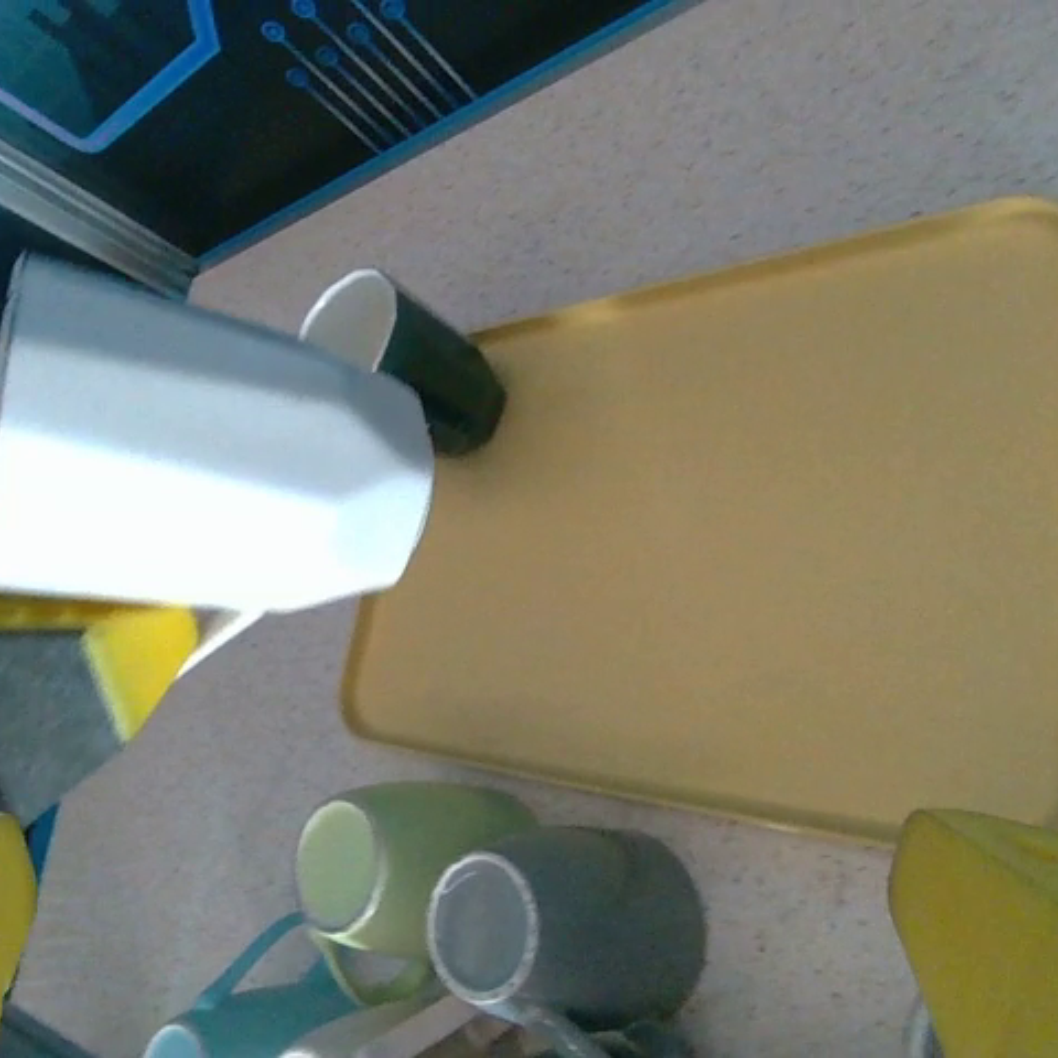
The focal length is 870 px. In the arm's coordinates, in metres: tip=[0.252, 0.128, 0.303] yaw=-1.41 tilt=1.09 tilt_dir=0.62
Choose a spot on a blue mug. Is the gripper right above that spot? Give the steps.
Blue mug: at (254, 1023)
Spot straight below the gripper: (1014, 924)
Error right in the image ≈ -0.319 m
Error up in the image ≈ -0.035 m
Image right, in the arm's axes = (cos(yaw), sin(yaw)) = (cos(-1.41), sin(-1.41)) = (0.160, -0.987)
Image up, in the arm's axes = (-sin(yaw), cos(yaw)) = (0.987, 0.160)
Move = error right · image right + error up · image up = -0.319 · (0.160, -0.987) + (-0.035) · (0.987, 0.160) = (-0.086, 0.309) m
New position = tip + move = (0.252, 0.128) + (-0.086, 0.309) = (0.166, 0.437) m
Distance to move = √((-0.086)² + 0.309²) = 0.321 m
Lined up (within 0.02 m)? 0.321 ≥ 0.02, so no
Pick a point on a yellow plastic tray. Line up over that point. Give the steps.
Yellow plastic tray: at (754, 567)
Spot straight below the gripper: (1014, 924)
Error right in the image ≈ -0.064 m
Error up in the image ≈ 0.152 m
Image right, in the arm's axes = (cos(yaw), sin(yaw)) = (cos(-1.41), sin(-1.41)) = (0.160, -0.987)
Image up, in the arm's axes = (-sin(yaw), cos(yaw)) = (0.987, 0.160)
Move = error right · image right + error up · image up = -0.064 · (0.160, -0.987) + 0.152 · (0.987, 0.160) = (0.140, 0.087) m
New position = tip + move = (0.252, 0.128) + (0.140, 0.087) = (0.392, 0.215) m
Distance to move = √(0.140² + 0.087²) = 0.165 m
Lined up before the move (within 0.02 m)? 0.165 ≥ 0.02, so no
